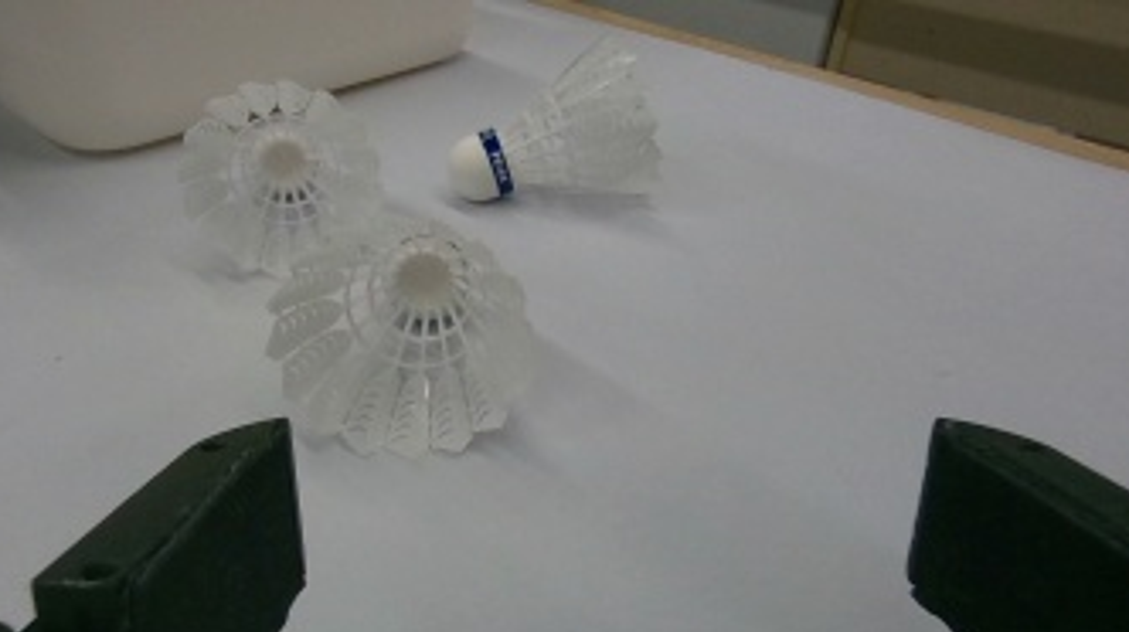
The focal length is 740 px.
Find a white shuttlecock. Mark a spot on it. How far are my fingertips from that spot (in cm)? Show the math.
Where the fingertips would meet: pixel (597, 450), depth ≈ 11.2 cm
White shuttlecock: pixel (283, 161), depth ≈ 24.9 cm
Ahead = object depth − fingertip depth = 24.9 − 11.2 = 13.7 cm
Right of the fingertips ≈ -9.5 cm
Down from the fingertips ≈ -9.0 cm
Distance = √(ahead² + right² + down²) = √(13.7² + (-9.5)² + (-9.0)²) = 18.9 cm
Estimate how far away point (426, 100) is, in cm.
38.5
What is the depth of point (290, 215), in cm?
25.6
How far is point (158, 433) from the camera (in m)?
0.20
